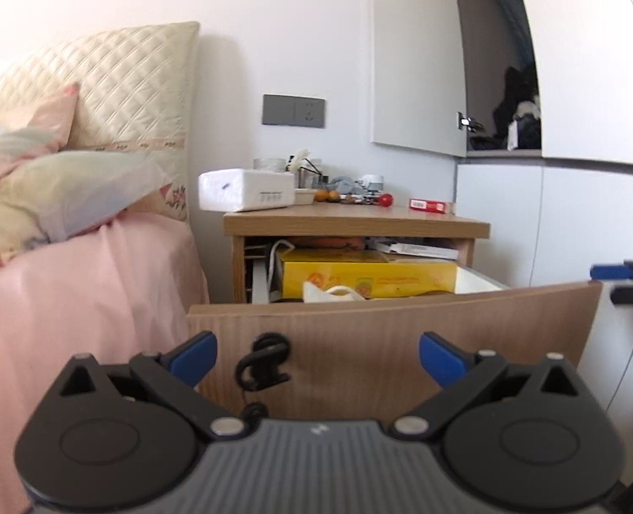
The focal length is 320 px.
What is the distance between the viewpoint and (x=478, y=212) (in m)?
0.888

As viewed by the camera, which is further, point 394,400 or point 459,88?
point 459,88

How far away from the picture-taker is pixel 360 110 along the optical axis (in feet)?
2.779

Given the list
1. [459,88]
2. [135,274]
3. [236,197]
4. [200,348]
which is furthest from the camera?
[459,88]

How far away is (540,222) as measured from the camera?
0.659 meters

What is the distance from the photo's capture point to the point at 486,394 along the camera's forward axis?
7.1 cm

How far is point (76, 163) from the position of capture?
31.5cm

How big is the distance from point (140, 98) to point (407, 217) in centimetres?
62.2

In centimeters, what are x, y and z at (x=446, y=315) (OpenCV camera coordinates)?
(8.8, 4.0, 19.7)

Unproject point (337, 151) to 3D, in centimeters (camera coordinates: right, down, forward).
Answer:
(5.9, -30.2, 86.2)

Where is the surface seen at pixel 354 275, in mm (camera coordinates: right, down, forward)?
(51, 24, 418)

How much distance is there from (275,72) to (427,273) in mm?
678

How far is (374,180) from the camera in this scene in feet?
2.682

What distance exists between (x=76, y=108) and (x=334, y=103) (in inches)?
27.56

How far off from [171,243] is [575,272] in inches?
33.33

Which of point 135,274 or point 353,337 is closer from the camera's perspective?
point 353,337

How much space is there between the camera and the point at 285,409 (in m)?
0.191

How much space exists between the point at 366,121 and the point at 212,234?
0.550 meters

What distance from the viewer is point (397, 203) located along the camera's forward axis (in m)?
0.953

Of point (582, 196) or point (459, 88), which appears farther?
point (459, 88)

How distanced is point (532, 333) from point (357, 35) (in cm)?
93.9

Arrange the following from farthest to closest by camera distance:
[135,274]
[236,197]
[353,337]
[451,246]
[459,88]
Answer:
[459,88]
[451,246]
[236,197]
[135,274]
[353,337]

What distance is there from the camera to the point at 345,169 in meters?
0.881
